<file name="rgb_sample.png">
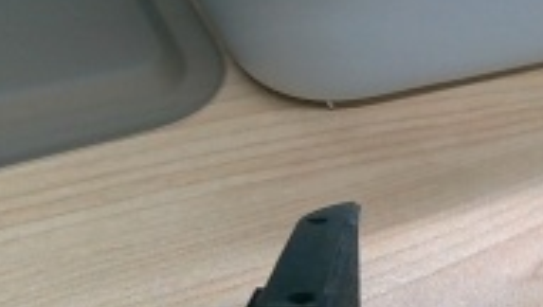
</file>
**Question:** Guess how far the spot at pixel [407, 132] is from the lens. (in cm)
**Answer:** 18 cm

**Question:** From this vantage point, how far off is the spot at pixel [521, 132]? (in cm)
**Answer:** 18 cm

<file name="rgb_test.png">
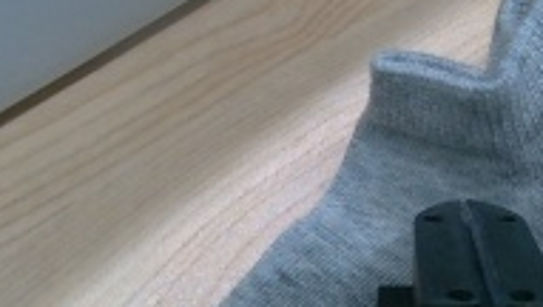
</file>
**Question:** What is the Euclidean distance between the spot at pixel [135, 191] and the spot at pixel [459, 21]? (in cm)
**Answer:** 8 cm

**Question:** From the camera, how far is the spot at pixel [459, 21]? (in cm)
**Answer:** 15 cm

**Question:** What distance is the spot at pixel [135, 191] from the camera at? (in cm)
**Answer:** 13 cm

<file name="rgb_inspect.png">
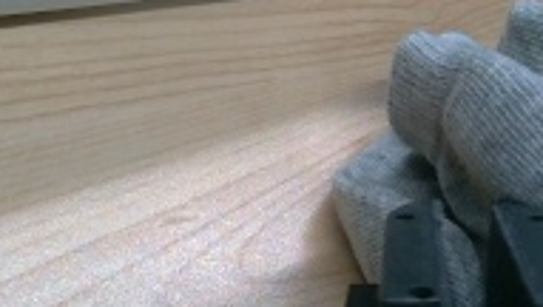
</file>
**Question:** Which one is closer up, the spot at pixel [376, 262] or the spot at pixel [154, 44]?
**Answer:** The spot at pixel [376, 262]

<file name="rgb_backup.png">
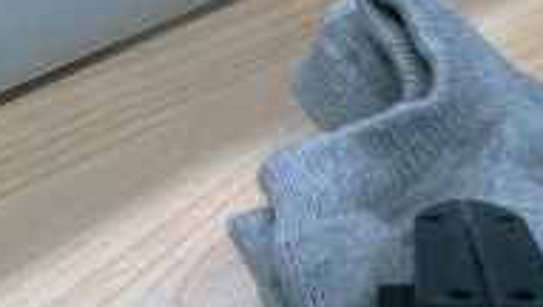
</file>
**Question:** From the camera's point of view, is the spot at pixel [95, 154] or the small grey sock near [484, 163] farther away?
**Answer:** The spot at pixel [95, 154]

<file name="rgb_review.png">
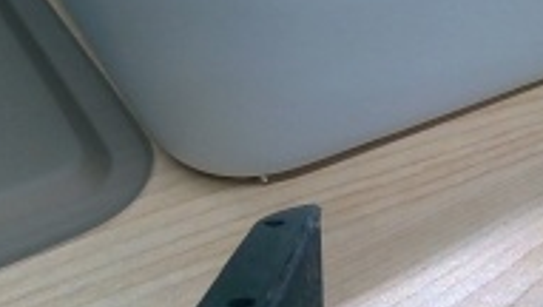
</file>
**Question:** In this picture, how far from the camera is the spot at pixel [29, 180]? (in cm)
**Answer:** 18 cm

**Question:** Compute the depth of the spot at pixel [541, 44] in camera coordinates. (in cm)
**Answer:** 19 cm

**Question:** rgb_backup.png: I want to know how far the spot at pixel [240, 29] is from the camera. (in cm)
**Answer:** 17 cm

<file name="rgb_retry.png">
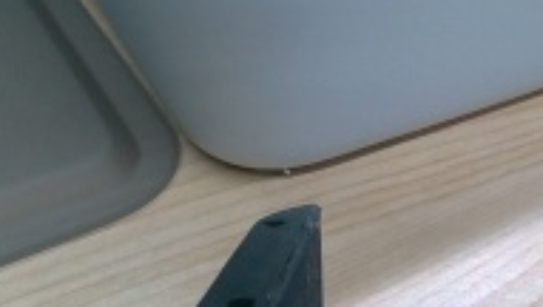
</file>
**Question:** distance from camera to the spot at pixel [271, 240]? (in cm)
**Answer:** 9 cm

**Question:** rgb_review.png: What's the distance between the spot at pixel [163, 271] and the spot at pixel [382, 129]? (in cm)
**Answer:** 7 cm

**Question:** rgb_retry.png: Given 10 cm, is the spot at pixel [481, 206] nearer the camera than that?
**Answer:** No

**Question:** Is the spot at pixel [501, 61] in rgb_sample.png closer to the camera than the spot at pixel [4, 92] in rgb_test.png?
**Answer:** No

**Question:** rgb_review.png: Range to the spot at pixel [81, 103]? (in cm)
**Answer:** 20 cm

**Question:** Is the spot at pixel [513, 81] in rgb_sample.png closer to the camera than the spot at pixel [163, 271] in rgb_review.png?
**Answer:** No

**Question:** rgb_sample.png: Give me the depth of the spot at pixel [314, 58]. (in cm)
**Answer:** 17 cm

